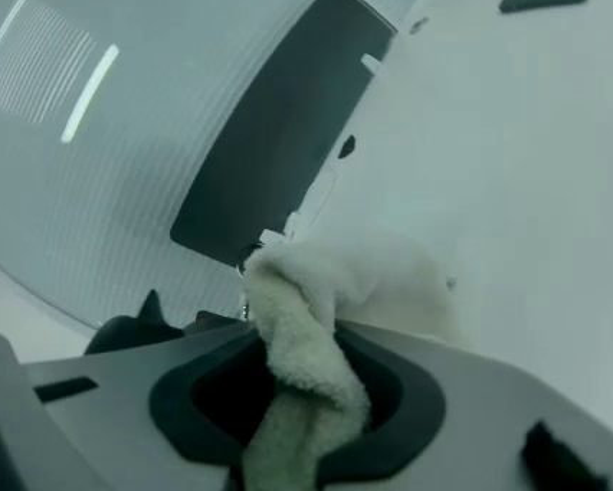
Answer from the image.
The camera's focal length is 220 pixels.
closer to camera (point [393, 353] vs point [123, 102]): point [393, 353]
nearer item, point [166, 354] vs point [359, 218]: point [166, 354]
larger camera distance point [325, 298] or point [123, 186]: point [123, 186]
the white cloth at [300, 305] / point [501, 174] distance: 20.8 centimetres
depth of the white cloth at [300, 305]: 9.2 centimetres
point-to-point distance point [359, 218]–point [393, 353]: 26.3 centimetres
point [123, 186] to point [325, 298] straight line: 58.0 centimetres
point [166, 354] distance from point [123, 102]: 61.2 centimetres
